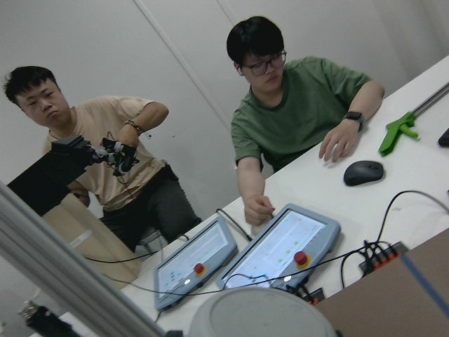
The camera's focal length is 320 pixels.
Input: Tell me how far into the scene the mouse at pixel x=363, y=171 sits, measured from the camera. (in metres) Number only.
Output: 0.829
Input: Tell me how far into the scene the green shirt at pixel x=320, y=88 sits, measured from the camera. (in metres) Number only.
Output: 1.194
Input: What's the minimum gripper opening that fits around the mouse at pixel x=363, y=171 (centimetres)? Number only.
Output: 6.0
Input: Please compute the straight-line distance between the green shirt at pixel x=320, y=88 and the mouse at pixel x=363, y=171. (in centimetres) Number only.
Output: 47.4
